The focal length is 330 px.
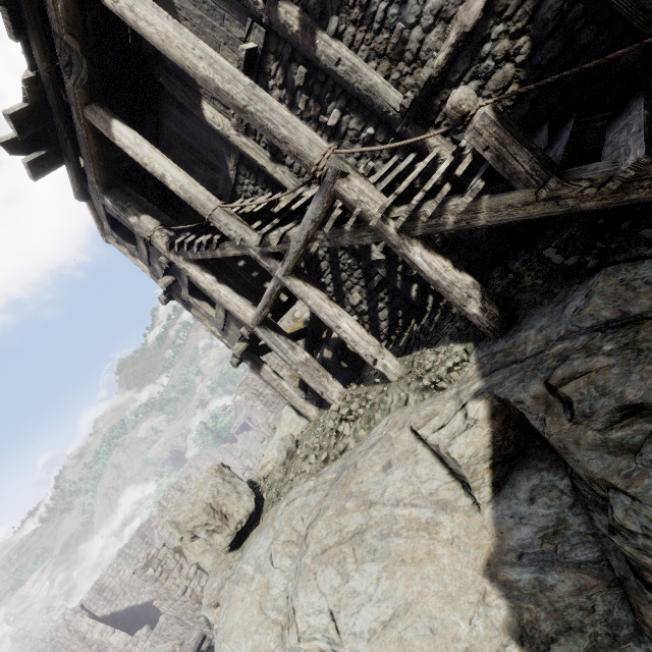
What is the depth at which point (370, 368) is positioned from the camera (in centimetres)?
857

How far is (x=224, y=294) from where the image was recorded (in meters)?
7.90

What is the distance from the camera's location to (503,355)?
4137 mm

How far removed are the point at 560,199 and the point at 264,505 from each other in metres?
8.88

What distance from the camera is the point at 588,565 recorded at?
2773 mm

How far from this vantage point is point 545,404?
10.2ft

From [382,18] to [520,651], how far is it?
7.56 metres

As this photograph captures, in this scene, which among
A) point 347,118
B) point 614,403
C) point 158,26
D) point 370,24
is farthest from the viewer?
point 347,118

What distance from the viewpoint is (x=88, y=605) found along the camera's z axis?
2756cm

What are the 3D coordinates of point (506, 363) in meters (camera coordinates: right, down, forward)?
(2.20, 0.45, 3.97)

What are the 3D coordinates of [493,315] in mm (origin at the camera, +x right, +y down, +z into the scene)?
(2207, -141, 4293)

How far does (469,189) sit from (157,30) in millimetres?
4483

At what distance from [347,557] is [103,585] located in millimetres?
37355

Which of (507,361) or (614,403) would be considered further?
(507,361)

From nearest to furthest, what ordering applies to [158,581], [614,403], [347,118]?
[614,403] → [347,118] → [158,581]

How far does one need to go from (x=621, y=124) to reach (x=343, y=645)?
6.74m

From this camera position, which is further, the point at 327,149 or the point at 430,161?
the point at 430,161

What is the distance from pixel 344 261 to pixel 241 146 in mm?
3476

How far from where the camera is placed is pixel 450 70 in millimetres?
4664

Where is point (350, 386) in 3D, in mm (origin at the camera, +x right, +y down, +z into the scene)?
(684, 1662, 8938)

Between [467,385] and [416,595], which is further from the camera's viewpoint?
[467,385]

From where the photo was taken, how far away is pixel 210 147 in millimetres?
8039

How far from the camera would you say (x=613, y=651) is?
2467 mm
